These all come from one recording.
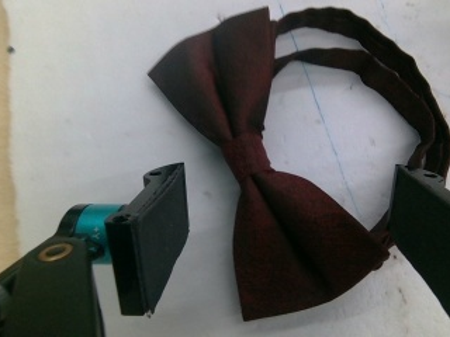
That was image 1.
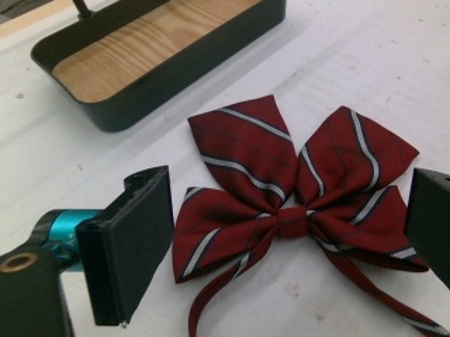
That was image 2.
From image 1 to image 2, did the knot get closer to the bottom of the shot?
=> yes
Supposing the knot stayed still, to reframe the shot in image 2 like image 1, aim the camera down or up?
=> down
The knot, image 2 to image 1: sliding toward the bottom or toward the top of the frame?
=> toward the top
